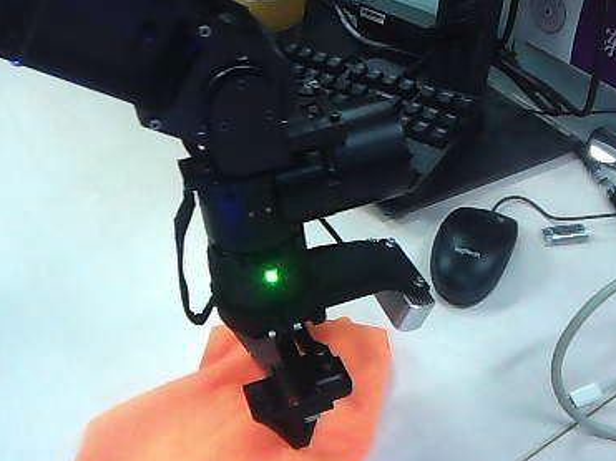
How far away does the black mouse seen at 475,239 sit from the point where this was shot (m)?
0.607 metres
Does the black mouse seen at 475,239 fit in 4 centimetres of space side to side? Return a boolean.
False
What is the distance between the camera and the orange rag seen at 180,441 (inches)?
19.9 inches
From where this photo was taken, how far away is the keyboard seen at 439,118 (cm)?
69.9 centimetres
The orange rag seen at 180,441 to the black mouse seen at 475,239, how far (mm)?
277 millimetres
